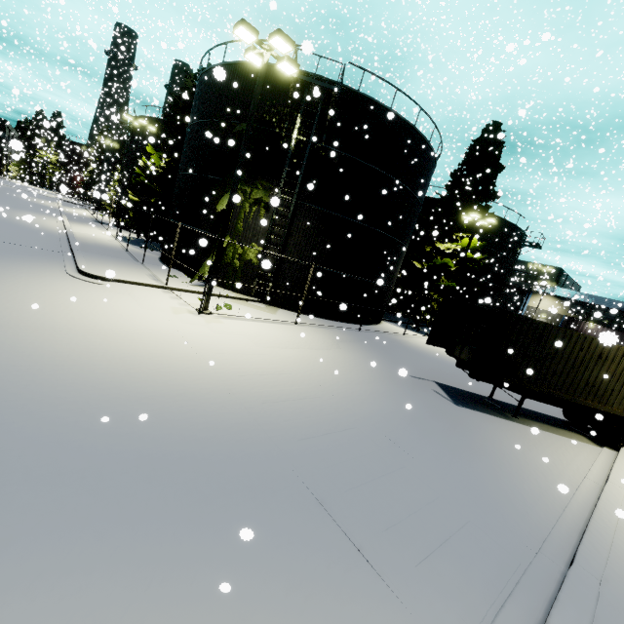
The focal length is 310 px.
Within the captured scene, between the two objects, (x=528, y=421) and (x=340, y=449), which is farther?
(x=528, y=421)

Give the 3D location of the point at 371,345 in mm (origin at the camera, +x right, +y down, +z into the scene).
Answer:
(3177, 1782, 16531)

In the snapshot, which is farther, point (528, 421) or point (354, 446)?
point (528, 421)

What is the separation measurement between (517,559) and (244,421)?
5.16 metres

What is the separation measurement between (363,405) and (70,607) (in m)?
7.10

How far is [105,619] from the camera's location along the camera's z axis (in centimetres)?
280

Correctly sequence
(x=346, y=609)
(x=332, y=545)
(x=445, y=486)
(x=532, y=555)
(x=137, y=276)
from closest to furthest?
(x=346, y=609) → (x=332, y=545) → (x=532, y=555) → (x=445, y=486) → (x=137, y=276)

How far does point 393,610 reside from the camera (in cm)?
361

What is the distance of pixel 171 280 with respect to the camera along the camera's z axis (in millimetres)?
16156

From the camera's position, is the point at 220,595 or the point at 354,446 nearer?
the point at 220,595

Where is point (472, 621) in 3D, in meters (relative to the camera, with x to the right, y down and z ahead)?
(1.94, 3.75, 3.78)

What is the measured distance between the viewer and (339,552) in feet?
13.6

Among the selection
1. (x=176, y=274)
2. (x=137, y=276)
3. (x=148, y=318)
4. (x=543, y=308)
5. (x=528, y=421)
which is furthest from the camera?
(x=543, y=308)

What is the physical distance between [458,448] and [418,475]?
237 cm

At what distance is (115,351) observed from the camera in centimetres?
764

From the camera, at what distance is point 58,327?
8.00 meters

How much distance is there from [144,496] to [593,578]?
6.58 meters

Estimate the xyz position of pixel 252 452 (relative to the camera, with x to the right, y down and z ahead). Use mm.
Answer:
(-1065, 2503, 5543)

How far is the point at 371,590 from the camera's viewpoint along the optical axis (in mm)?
3773

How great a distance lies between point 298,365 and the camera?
413 inches

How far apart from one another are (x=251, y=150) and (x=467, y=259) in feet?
63.0

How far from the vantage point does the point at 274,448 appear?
5.85m

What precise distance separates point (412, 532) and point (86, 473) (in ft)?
15.8
